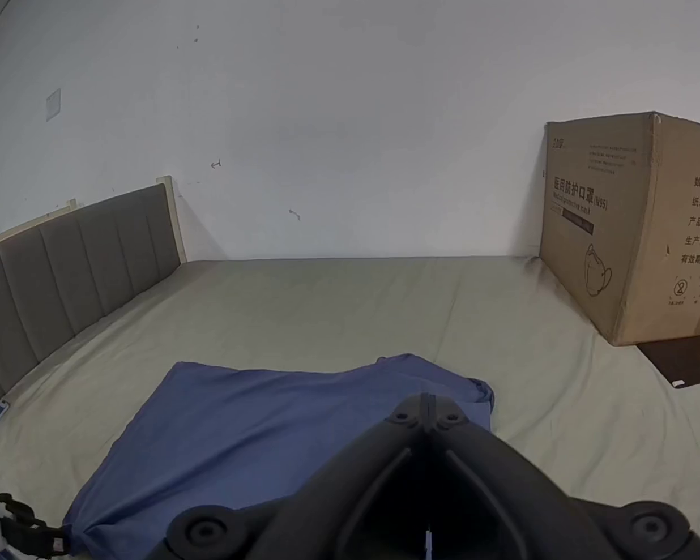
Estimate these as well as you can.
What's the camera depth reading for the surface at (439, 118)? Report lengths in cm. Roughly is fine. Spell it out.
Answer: ninety-six centimetres
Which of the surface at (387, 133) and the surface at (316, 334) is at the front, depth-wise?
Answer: the surface at (316, 334)
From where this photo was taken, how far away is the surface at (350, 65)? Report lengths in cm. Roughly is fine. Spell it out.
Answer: ninety-five centimetres
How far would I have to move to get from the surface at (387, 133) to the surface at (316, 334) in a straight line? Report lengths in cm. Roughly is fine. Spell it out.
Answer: seventy-one centimetres
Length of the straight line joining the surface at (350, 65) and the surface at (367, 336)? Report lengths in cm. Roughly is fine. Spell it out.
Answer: eighty-nine centimetres
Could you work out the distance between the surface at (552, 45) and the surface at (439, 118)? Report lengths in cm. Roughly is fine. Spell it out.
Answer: fifty centimetres
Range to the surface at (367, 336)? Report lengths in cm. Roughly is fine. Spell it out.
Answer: seventy centimetres
